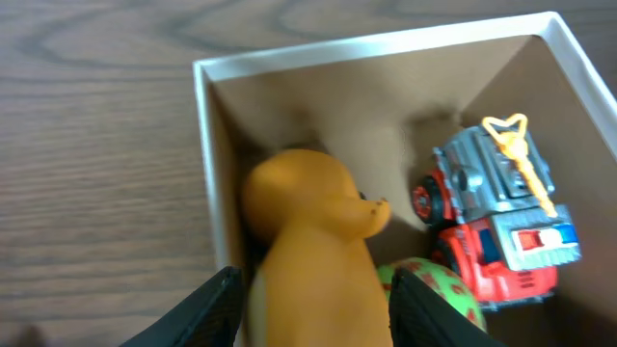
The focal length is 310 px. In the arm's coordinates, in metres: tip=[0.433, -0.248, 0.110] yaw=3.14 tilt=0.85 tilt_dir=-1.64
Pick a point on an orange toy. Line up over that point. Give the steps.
Orange toy: at (292, 194)
Where the gripper would land: (296, 293)
Error right in the picture ~ -0.005 m
Error up in the picture ~ 0.046 m
Picture right, in the arm's axes = (cos(yaw), sin(yaw)) = (cos(3.14), sin(3.14)) = (-1.000, 0.002)
Picture up, in the arm's axes = (-sin(yaw), cos(yaw)) = (-0.002, -1.000)
Move = error right * picture right + error up * picture up = -0.005 * (-1.000, 0.002) + 0.046 * (-0.002, -1.000) = (0.005, -0.046) m
Target = tip + move = (0.433, -0.248) + (0.005, -0.046) = (0.438, -0.294) m
Length of the move = sqrt(0.005**2 + (-0.046)**2) = 0.046 m
Lined up to begin with (within 0.02 m)? 0.046 >= 0.02, so no
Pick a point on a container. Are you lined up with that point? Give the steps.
Container: at (367, 97)
Where the gripper would land: (296, 293)
Error right in the picture ~ 0.040 m
Error up in the picture ~ 0.112 m
Picture right, in the arm's axes = (cos(yaw), sin(yaw)) = (cos(3.14), sin(3.14)) = (-1.000, 0.002)
Picture up, in the arm's axes = (-sin(yaw), cos(yaw)) = (-0.002, -1.000)
Move = error right * picture right + error up * picture up = 0.040 * (-1.000, 0.002) + 0.112 * (-0.002, -1.000) = (-0.040, -0.112) m
Target = tip + move = (0.433, -0.248) + (-0.040, -0.112) = (0.393, -0.360) m
Length of the move = sqrt((-0.040)**2 + (-0.112)**2) = 0.119 m
Lined up (within 0.02 m)? 0.119 >= 0.02, so no
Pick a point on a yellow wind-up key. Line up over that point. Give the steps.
Yellow wind-up key: at (511, 141)
Where the gripper would land: (296, 293)
Error right in the picture ~ 0.108 m
Error up in the picture ~ 0.073 m
Picture right, in the arm's axes = (cos(yaw), sin(yaw)) = (cos(3.14), sin(3.14)) = (-1.000, 0.002)
Picture up, in the arm's axes = (-sin(yaw), cos(yaw)) = (-0.002, -1.000)
Move = error right * picture right + error up * picture up = 0.108 * (-1.000, 0.002) + 0.073 * (-0.002, -1.000) = (-0.108, -0.073) m
Target = tip + move = (0.433, -0.248) + (-0.108, -0.073) = (0.325, -0.321) m
Length of the move = sqrt((-0.108)**2 + (-0.073)**2) = 0.130 m
Lined up to begin with (within 0.02 m)? 0.130 >= 0.02, so no
